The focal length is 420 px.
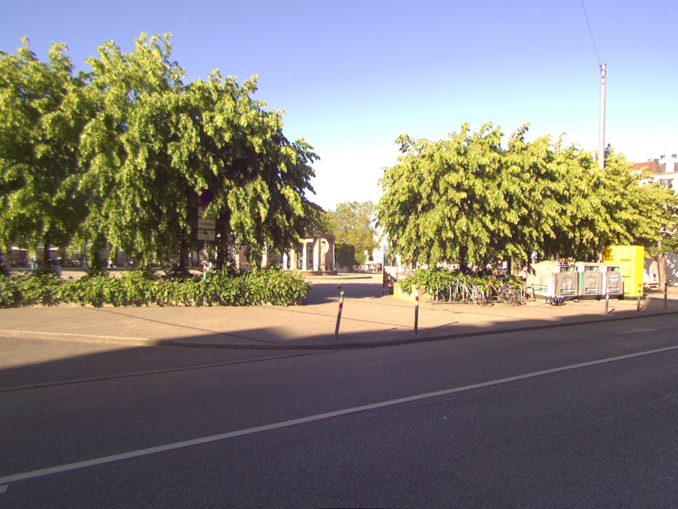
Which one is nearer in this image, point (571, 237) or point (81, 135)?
point (81, 135)

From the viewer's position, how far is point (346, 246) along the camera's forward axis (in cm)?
7345

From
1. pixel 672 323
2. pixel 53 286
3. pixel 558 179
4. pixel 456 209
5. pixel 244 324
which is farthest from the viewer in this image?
pixel 558 179

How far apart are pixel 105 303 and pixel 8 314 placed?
8.80 ft

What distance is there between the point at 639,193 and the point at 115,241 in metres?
22.6

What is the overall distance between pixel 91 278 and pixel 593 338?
13.7m

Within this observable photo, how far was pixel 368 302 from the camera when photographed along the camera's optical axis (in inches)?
578

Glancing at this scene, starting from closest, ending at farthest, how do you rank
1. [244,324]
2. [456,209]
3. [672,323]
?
[244,324], [672,323], [456,209]

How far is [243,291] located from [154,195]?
12.8ft

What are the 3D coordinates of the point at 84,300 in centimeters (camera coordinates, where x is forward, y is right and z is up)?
(1305, -771, -135)

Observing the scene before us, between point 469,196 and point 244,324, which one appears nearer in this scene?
point 244,324

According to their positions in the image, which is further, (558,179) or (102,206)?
(558,179)

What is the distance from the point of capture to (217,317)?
10.8 meters

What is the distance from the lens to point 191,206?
1586cm

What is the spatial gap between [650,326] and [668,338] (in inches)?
85.9

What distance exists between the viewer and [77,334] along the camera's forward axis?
8636 millimetres

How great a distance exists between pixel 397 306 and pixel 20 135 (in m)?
12.0

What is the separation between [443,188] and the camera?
15568 millimetres

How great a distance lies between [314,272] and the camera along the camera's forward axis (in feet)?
114

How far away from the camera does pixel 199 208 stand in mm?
13620

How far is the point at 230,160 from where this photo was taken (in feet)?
45.1

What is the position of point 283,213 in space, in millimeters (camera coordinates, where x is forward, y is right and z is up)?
(14098, -1837, 1310)

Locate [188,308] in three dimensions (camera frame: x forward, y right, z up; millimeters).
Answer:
(12532, -4422, -1516)
